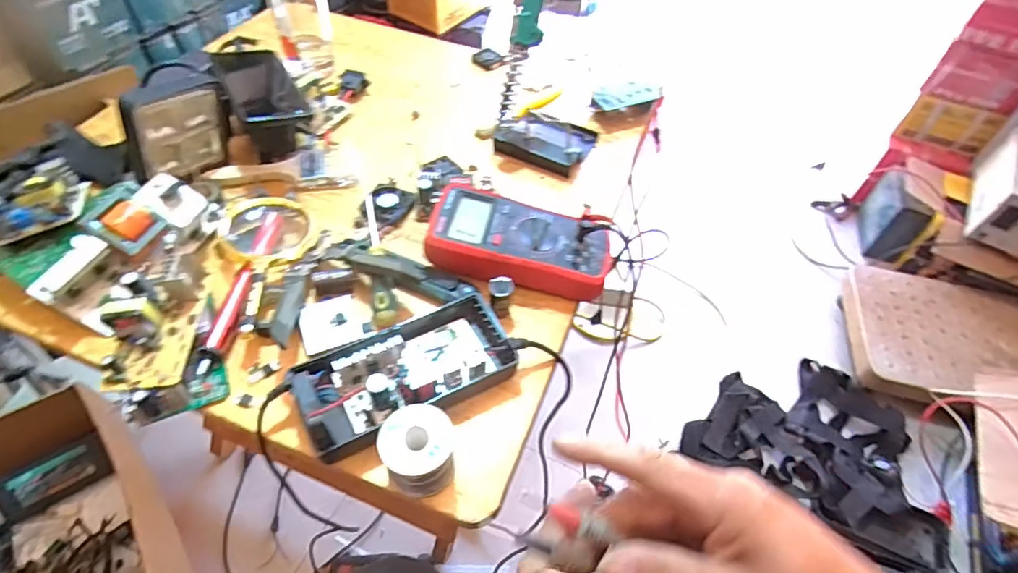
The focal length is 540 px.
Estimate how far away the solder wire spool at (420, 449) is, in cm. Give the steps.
Edge pixels: (415, 404), (415, 496)
Physical size: about 7.1 cm
Size in pixels = 496 - 404 = 92 px
Distance = focal length * physical size / size in pixels = 540 * 7.1 / 92 = 41.7 cm
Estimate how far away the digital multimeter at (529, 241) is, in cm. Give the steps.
Edge pixels: (429, 215), (610, 271)
Physical size: about 19.3 cm
Size in pixels = sqrt((610 - 429)^2 + (271 - 215)^2) = 189 px
Distance = focal length * physical size / size in pixels = 540 * 19.3 / 189 = 55.1 cm
